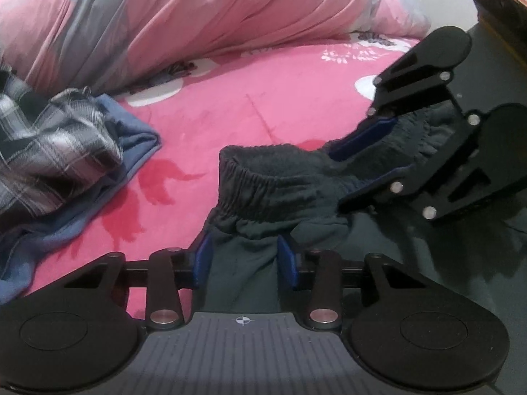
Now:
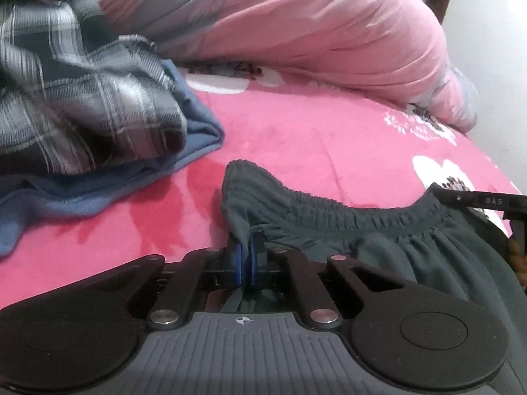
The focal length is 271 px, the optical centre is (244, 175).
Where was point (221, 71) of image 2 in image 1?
[158, 81]
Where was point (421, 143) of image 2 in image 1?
[366, 65]
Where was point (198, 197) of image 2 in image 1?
[148, 192]
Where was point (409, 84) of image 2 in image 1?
[337, 15]
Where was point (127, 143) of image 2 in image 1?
[76, 175]
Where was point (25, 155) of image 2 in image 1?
[13, 211]
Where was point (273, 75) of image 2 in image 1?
[206, 63]
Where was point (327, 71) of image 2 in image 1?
[251, 38]
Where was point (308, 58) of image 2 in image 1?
[227, 35]
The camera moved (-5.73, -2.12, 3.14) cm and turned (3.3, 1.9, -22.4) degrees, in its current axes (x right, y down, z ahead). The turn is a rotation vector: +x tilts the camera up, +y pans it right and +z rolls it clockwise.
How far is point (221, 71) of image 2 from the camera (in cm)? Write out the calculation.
In image 1: (158, 81)
Lens distortion: too large to triangulate
Depth by eye ≈ 38.1 cm
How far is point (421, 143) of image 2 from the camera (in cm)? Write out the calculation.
In image 1: (366, 65)
Lens distortion: too large to triangulate
Depth by eye ≈ 40.9 cm
